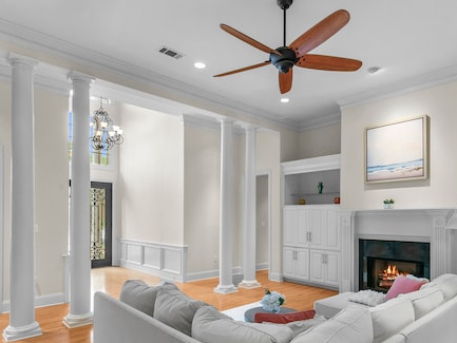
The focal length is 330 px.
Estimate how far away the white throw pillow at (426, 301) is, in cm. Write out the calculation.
Edge pixels: (413, 310), (443, 292)
Actual span ≈ 23.2 cm
Span in pixels = √((443 - 413)² + (310 - 292)²) = 35 px
Depth = focal length · actual span / span in pixels = 330 · 23.2 / 35 = 218.7 cm
